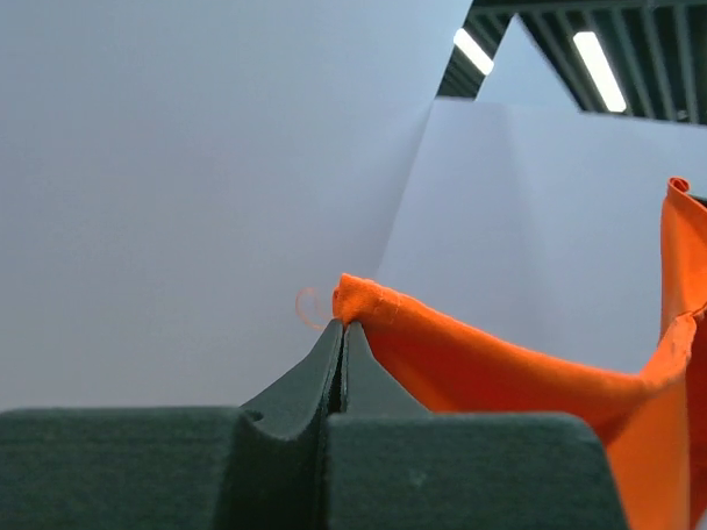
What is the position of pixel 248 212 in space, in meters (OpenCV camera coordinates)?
(-0.181, -0.091, 0.790)

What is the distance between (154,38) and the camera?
1.936 ft

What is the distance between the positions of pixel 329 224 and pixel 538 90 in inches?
31.07

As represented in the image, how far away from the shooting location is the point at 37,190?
0.552 meters

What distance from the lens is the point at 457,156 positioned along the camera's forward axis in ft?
3.358

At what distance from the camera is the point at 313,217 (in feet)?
2.974

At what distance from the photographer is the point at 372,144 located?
962mm

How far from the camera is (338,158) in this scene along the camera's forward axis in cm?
90.4

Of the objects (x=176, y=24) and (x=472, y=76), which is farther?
(x=472, y=76)

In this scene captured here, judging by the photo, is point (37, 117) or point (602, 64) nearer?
point (37, 117)

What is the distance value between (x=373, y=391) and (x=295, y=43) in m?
0.769

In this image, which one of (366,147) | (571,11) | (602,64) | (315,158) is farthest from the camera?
(602,64)

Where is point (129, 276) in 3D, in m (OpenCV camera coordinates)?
(-0.330, 0.016, 0.676)

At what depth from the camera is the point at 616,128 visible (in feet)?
2.763

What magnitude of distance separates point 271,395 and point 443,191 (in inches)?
39.27

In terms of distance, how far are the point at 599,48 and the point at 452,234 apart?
128.17 inches

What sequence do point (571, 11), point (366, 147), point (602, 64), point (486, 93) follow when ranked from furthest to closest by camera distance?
point (602, 64)
point (571, 11)
point (486, 93)
point (366, 147)

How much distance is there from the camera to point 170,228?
69.5 cm

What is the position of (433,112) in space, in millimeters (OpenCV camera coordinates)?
(187, -358, 1066)

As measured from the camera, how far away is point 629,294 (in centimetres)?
80.9

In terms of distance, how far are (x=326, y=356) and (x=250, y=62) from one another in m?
0.692

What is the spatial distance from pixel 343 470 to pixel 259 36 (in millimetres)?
770

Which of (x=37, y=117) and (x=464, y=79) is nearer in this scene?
(x=37, y=117)
